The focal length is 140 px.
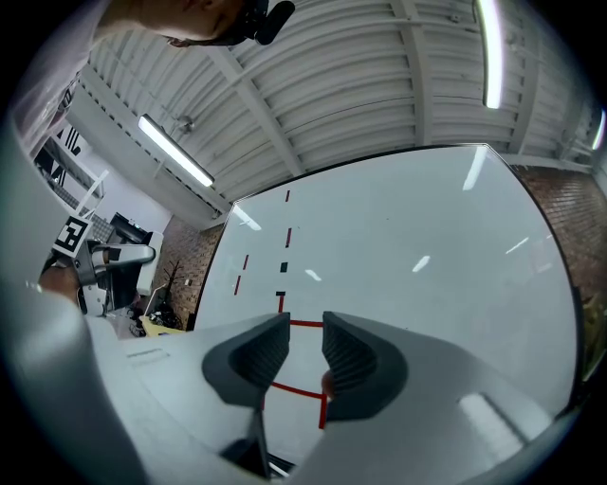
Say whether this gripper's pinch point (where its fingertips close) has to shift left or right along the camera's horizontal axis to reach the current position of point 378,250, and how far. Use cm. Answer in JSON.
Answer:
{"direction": "right", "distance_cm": 16.8}

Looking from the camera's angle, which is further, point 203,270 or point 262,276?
point 203,270

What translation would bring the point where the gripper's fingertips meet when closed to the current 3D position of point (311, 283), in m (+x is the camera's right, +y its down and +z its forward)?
(0.025, 0.042, 0.209)

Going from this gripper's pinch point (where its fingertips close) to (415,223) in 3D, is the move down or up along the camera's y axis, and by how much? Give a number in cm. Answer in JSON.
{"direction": "up", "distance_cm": 9.6}

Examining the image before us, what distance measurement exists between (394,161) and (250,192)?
2.250 metres

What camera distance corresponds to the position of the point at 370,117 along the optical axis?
112.1 cm

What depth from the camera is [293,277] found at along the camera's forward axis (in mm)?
345

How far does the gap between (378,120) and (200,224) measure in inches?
126.87

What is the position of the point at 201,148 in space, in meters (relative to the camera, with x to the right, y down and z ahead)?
(-1.384, -1.273, 1.487)

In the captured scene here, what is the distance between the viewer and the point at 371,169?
410mm

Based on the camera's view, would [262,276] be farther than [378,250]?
Yes

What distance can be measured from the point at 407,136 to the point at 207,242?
10.707 feet

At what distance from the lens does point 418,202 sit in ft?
0.956

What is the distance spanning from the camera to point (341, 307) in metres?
0.263

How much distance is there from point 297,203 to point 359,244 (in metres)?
0.263

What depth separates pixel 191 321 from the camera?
16.52 inches

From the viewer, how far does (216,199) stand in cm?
227.6

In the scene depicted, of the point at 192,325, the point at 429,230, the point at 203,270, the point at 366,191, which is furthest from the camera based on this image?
the point at 203,270

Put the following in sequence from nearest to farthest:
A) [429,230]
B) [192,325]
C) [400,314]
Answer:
[400,314]
[429,230]
[192,325]

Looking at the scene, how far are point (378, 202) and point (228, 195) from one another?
8.544 ft

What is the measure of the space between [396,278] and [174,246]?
470.3 cm

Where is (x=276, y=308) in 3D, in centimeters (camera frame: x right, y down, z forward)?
(-6.5, 15.9, 32.0)

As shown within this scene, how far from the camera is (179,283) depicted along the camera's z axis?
6.828ft

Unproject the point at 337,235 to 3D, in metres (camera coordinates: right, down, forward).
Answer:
(0.083, -0.016, 0.349)

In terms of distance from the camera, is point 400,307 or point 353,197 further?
point 353,197

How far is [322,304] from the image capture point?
28.2cm

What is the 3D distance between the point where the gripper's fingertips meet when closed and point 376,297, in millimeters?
206
